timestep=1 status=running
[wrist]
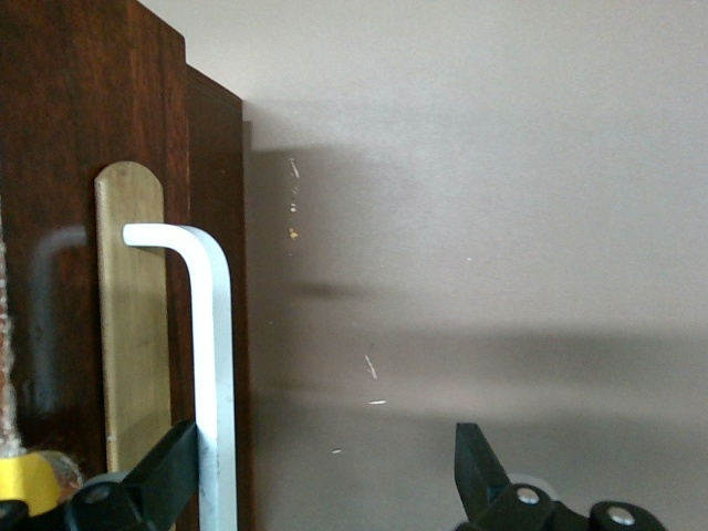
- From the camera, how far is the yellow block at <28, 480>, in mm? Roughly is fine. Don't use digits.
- one hundred twenty-two millimetres
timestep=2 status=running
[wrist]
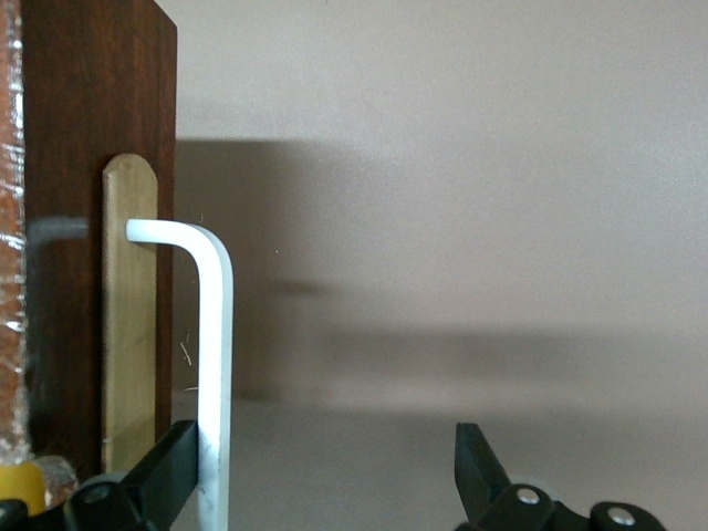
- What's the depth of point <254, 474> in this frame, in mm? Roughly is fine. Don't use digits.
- two hundred ninety-eight millimetres
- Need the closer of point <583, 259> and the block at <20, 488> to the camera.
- the block at <20, 488>
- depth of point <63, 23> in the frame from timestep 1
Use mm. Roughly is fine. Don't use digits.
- one hundred thirty-six millimetres
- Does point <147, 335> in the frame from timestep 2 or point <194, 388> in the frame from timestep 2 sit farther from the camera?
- point <194, 388> in the frame from timestep 2
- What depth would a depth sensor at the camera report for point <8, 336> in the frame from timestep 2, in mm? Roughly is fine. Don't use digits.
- one hundred eighteen millimetres
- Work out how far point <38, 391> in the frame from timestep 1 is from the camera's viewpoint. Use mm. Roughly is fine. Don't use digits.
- one hundred twenty-five millimetres
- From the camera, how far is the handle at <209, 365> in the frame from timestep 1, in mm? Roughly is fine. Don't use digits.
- one hundred thirty-nine millimetres
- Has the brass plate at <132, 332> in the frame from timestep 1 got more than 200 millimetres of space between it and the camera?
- no
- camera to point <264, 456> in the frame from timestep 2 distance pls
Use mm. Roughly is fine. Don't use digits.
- two hundred ninety-six millimetres
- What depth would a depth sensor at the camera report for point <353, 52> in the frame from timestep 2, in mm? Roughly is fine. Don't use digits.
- two hundred seventy-one millimetres
